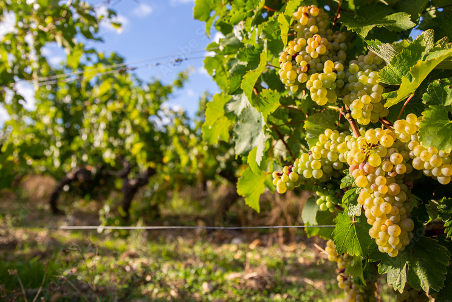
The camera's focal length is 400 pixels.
> Length of the white grape cluster at (383, 187) (longest side)? Tell me briefly.
It's 157 millimeters long.
